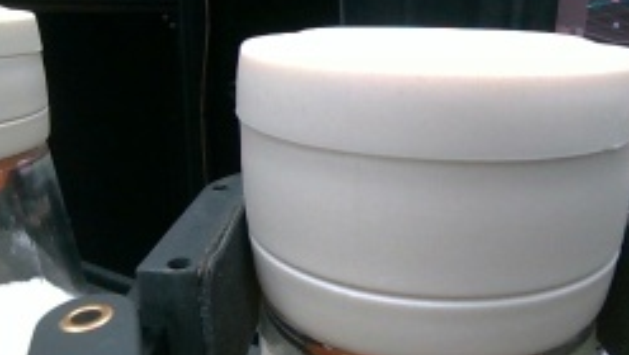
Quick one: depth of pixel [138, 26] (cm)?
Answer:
Looks like 123.2 centimeters.
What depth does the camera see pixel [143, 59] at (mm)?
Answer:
1265 millimeters, roughly.
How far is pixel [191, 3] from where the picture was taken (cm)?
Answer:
Around 120.2 centimeters.
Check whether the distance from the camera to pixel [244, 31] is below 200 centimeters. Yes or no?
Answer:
yes
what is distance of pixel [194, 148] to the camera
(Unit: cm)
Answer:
Roughly 135.0 centimeters.
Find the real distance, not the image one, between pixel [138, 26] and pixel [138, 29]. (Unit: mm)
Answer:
~5 millimeters
